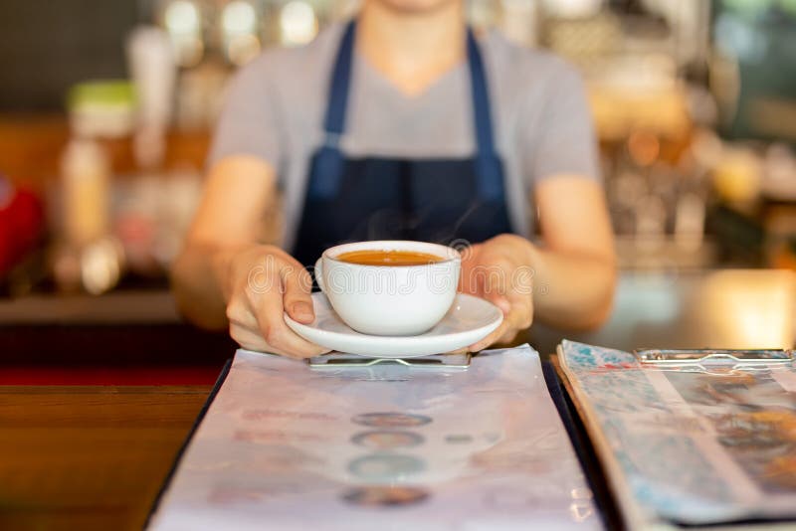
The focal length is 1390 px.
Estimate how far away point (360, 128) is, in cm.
151.0
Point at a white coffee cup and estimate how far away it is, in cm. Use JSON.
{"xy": [390, 288], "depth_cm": 95.6}
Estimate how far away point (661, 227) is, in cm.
207.0
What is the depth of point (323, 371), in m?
0.97
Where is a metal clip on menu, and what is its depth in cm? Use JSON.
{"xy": [407, 362], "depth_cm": 98.8}
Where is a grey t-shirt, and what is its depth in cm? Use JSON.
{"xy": [411, 122], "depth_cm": 151.3}
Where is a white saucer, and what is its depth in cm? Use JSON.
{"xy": [428, 343], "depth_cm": 94.0}
